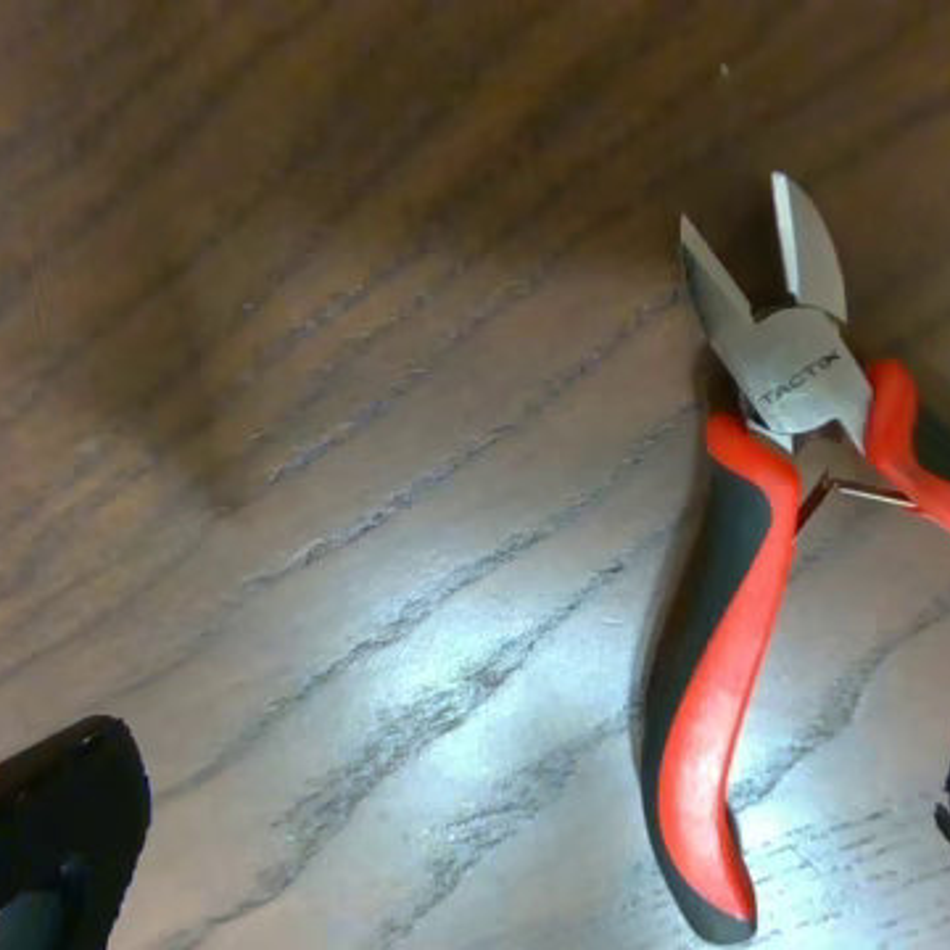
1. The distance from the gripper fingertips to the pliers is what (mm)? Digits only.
56
